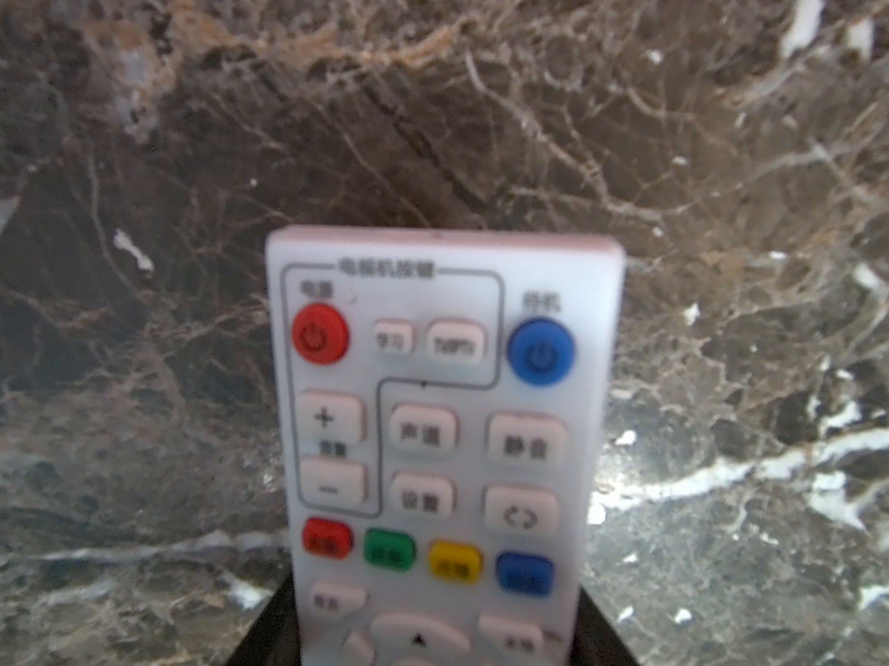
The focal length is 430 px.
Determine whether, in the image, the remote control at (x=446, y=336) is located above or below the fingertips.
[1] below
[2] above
[2] above
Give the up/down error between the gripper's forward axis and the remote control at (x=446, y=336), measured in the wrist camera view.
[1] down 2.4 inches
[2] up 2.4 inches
[2] up 2.4 inches
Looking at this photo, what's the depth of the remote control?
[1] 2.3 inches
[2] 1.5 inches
[1] 2.3 inches
